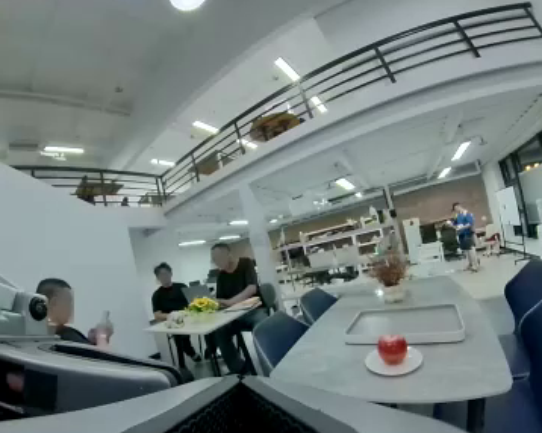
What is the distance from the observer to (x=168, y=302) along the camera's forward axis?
228.8 cm

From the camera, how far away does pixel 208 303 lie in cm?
139.8

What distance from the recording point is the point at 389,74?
2933 millimetres

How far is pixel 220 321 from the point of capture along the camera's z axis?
131.2 cm

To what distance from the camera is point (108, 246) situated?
2467mm

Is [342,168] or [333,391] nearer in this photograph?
[333,391]

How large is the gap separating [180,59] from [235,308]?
494.7 cm

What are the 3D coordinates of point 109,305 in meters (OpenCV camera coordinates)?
(-1.855, 0.959, 2.107)

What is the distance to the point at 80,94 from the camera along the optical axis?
4065mm

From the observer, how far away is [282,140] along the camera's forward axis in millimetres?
3484

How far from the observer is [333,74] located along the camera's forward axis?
3.318 meters

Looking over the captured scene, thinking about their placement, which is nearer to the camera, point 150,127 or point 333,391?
point 333,391

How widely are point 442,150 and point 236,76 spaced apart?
191.01 inches

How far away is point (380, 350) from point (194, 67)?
5587 mm

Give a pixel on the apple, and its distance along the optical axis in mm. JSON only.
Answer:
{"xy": [391, 352], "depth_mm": 486}

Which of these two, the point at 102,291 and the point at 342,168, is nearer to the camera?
the point at 102,291

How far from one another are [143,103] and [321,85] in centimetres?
424.2

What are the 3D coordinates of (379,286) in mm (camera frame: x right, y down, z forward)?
(711, 429, 1385)
